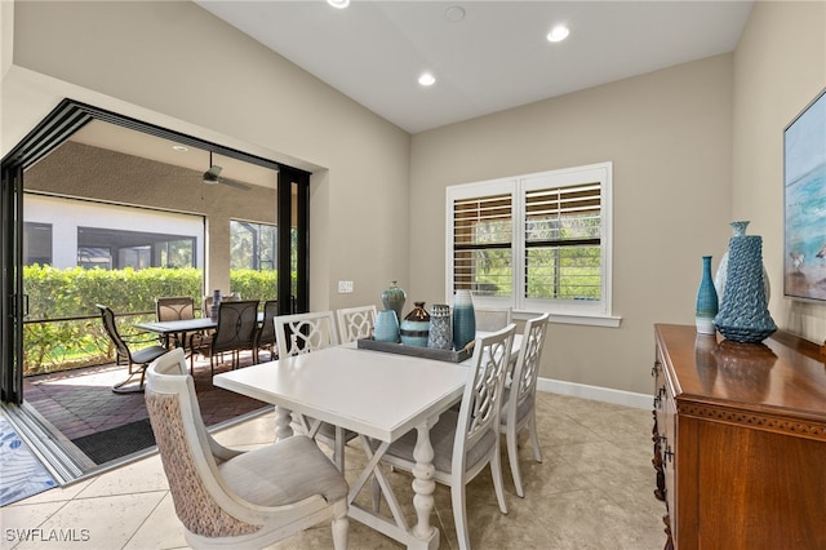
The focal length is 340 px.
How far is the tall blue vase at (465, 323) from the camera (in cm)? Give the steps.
Edge pixels: (463, 289), (463, 348)
Physical span ≈ 36.2 cm
Span in pixels = 348 - 289 = 59 px
Distance = focal length × physical span / span in pixels = 340 × 36.2 / 59 = 208.6 cm
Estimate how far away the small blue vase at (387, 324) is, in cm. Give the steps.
Edge pixels: (386, 309), (386, 342)
Physical span ≈ 20.9 cm
Span in pixels = 342 - 309 = 33 px
Distance = focal length × physical span / span in pixels = 340 × 20.9 / 33 = 215.3 cm
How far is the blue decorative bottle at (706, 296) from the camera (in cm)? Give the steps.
Edge pixels: (706, 255), (706, 335)
Physical span ≈ 37.0 cm
Span in pixels = 335 - 255 = 80 px
Distance = focal length × physical span / span in pixels = 340 × 37.0 / 80 = 157.2 cm
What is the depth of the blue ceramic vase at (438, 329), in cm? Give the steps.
Edge pixels: (443, 303), (440, 349)
Physical span ≈ 26.9 cm
Span in pixels = √((443 - 440)² + (349 - 303)²) = 46 px
Distance = focal length × physical span / span in pixels = 340 × 26.9 / 46 = 198.8 cm
